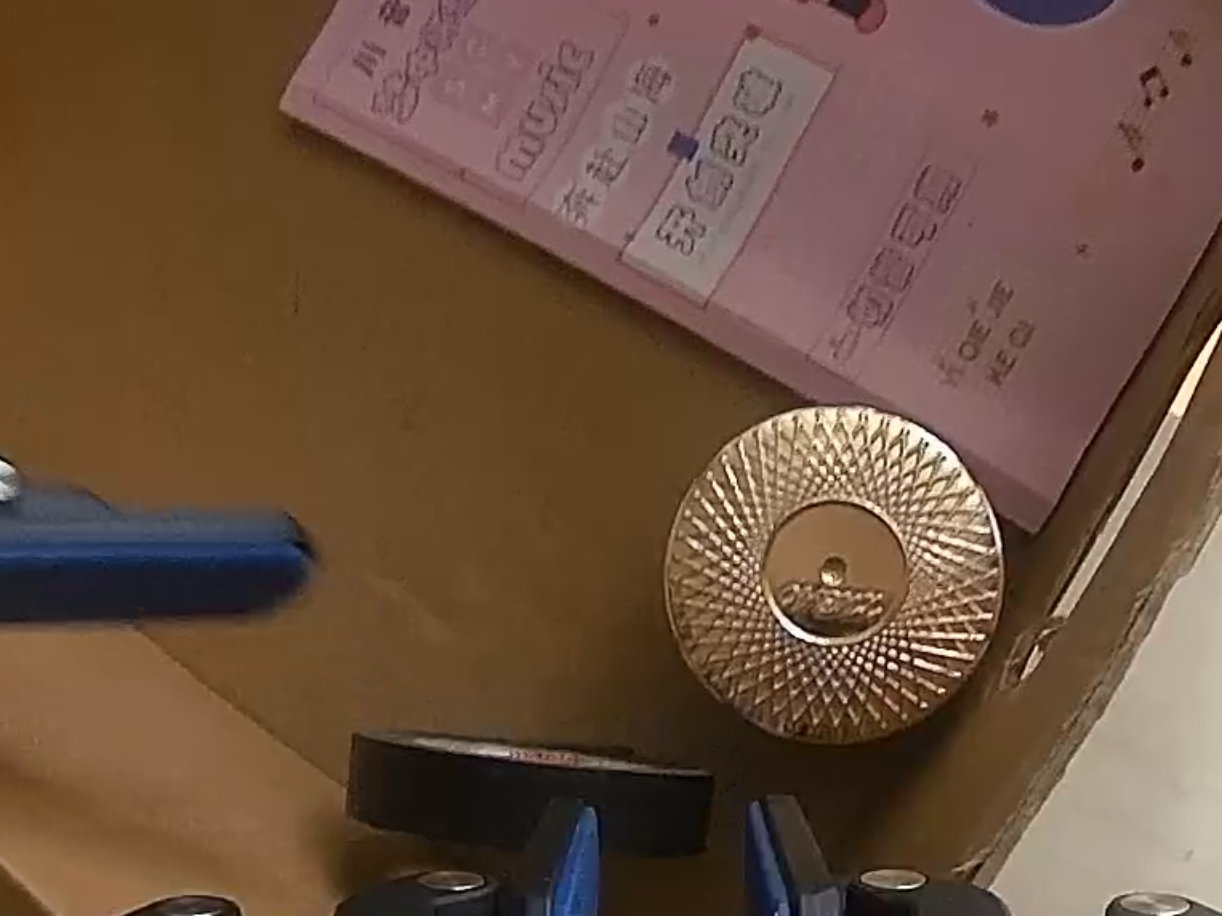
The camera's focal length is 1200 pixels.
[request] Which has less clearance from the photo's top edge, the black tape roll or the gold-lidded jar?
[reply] the gold-lidded jar
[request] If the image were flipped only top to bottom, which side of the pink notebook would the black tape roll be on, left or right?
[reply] left
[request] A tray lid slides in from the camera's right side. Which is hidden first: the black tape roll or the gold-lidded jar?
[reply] the gold-lidded jar
